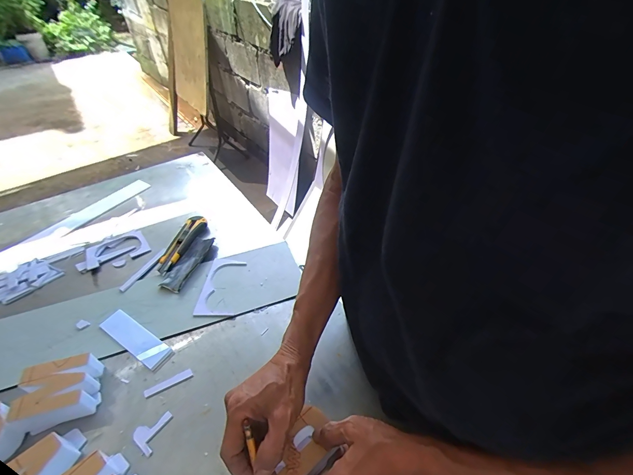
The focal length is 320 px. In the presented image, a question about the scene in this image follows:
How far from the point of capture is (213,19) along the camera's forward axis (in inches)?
81.59

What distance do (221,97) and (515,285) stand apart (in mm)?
2548

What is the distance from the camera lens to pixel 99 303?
549 mm

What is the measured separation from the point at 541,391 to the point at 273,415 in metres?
0.233

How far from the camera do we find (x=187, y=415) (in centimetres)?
42.0

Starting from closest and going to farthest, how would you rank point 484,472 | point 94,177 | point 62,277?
point 484,472 < point 62,277 < point 94,177

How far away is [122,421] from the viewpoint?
0.418 meters

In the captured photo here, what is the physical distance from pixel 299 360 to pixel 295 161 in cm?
140.3

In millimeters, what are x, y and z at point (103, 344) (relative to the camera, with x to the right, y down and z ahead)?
(-335, 169, 490)

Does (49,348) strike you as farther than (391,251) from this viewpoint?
Yes

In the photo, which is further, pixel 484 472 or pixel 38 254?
pixel 38 254

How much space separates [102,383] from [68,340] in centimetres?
10.6

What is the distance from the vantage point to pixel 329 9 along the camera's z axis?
0.237m

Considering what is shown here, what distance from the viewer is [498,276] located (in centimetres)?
24.9

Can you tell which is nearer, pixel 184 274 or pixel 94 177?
pixel 184 274

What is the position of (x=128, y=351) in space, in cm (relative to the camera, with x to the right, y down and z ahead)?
(-29.4, 17.9, 48.7)

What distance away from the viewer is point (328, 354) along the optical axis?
0.483m

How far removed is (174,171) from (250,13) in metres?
1.367

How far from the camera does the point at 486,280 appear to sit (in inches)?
9.93

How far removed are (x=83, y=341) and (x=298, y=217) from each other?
1.175 meters

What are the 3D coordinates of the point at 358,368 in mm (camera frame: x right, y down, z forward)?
(63, 199, 477)

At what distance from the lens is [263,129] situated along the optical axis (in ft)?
7.086

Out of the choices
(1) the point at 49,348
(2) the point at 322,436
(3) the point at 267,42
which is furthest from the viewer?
(3) the point at 267,42
